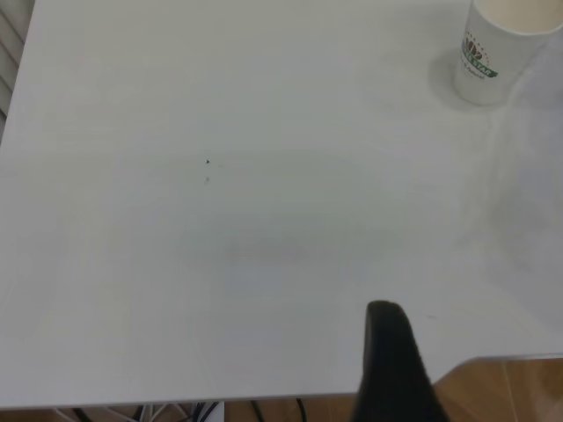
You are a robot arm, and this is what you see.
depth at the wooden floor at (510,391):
1340 mm.
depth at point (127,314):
488 mm.
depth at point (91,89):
597 mm.
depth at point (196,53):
614 mm.
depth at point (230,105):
582 mm.
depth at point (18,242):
521 mm.
